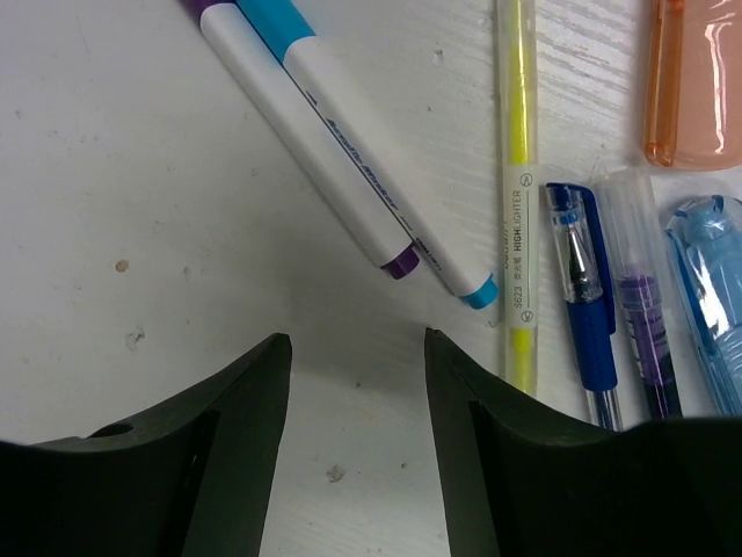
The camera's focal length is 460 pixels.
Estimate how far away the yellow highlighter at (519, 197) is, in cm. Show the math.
Actual size ≈ 1.0 cm
Edge pixels: (503, 198), (538, 197)
Size in pixels = sqrt((538 - 503)^2 + (198 - 197)^2) = 35 px
Depth = focal length * actual size / size in pixels = 460 * 1.0 / 35 = 13.1 cm
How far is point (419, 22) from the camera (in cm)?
12.7
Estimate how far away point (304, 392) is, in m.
0.165
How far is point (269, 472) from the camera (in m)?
0.116
